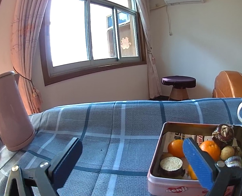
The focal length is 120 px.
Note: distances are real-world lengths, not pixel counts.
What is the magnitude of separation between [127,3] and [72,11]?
1355 mm

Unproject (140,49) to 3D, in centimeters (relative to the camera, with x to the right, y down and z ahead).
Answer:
(35.8, -91.6, 212.2)

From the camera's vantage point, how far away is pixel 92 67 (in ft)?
4.599

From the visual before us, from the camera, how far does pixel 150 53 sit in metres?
2.201

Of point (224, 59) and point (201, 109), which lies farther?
point (224, 59)

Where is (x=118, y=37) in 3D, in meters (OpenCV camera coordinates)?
(-0.052, -0.927, 1.681)

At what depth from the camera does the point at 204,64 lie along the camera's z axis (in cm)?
183.6

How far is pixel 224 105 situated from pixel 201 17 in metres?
2.346

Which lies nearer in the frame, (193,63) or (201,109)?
(201,109)

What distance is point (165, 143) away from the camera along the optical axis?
0.779ft

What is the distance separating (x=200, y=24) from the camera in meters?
1.606

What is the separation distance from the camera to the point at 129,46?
79.65 inches

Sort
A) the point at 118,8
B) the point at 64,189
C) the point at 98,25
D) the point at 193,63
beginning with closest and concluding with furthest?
the point at 64,189
the point at 98,25
the point at 118,8
the point at 193,63

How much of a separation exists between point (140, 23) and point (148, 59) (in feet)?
2.436

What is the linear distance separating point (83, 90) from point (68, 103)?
0.753ft

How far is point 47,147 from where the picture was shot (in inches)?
10.23

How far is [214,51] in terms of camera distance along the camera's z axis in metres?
1.630
